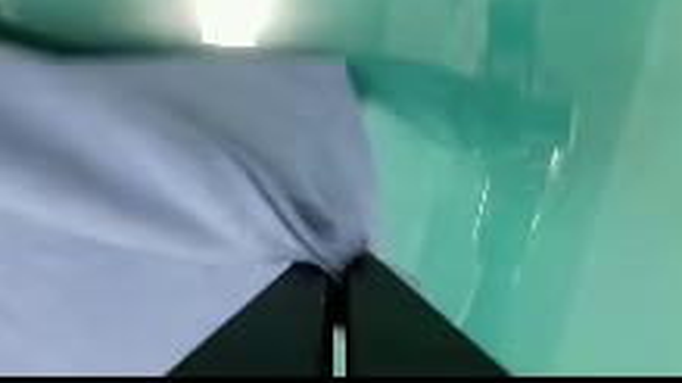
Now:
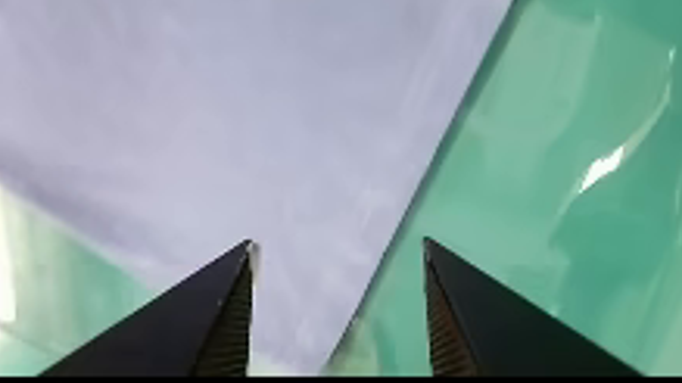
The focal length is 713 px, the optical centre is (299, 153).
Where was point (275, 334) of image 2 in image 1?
out of view
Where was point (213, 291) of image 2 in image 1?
on the gripper
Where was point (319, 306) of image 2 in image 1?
out of view
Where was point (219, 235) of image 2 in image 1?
out of view
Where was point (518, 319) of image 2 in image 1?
on the gripper
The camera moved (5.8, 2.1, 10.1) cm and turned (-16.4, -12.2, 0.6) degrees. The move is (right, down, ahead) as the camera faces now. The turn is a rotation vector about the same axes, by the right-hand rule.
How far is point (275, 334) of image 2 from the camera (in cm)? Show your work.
Same point in image 1: out of view, so can't triangulate
Estimated depth ≈ 37.0 cm
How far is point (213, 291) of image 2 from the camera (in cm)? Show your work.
Same point in image 1: it moves with the camera, so can't triangulate
Estimated depth ≈ 13.5 cm
